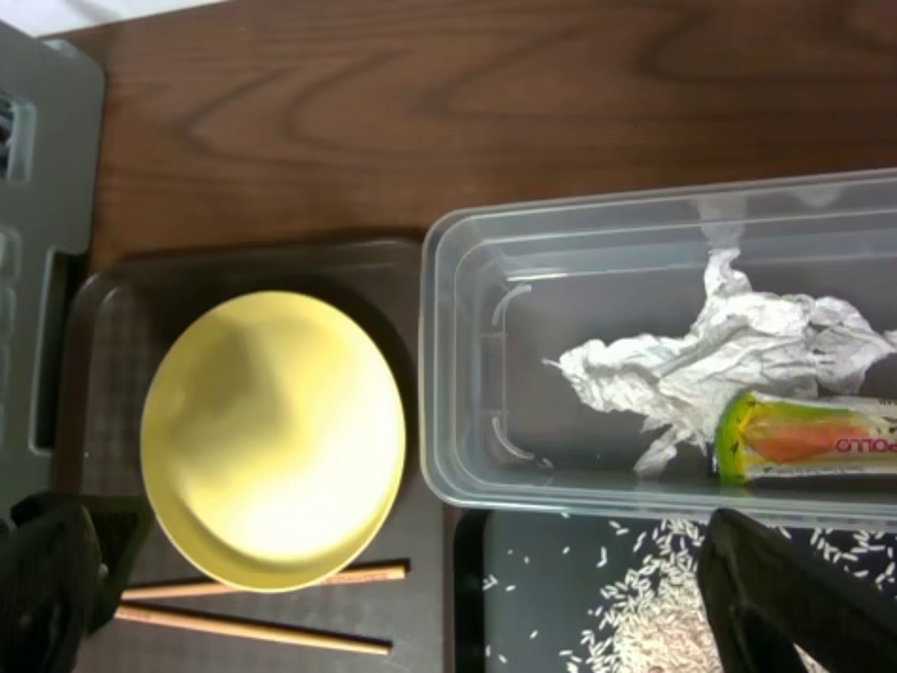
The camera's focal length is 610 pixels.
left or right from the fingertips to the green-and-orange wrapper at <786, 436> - right
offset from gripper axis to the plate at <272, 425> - 8.0 cm to the left, 14.9 cm down
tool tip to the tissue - 27.9 cm
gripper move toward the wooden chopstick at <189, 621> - 13.4 cm to the left, 26.6 cm down, 21.4 cm forward
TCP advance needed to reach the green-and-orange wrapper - 17.1 cm
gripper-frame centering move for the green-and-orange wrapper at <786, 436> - 18.6 cm to the right, 9.1 cm down
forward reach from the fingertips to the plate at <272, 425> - 27.1 cm
